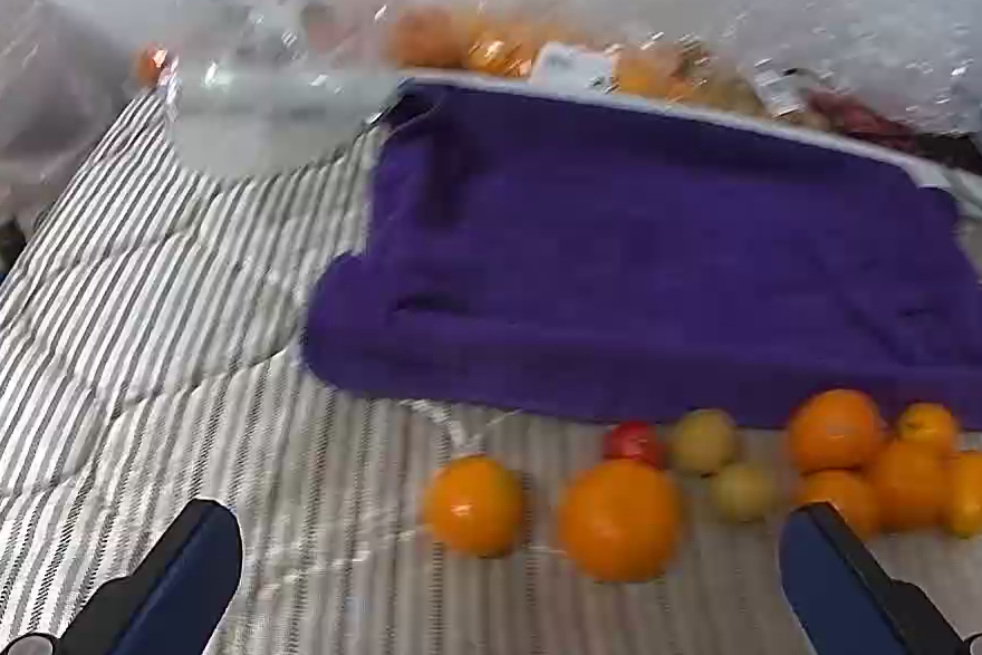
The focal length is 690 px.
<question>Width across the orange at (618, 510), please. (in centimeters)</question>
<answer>4.0 centimeters.</answer>
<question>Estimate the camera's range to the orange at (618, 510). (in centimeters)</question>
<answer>21.1 centimeters.</answer>
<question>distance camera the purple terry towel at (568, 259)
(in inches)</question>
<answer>13.5 inches.</answer>
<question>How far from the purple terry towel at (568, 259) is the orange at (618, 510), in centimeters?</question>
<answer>16.0 centimeters.</answer>
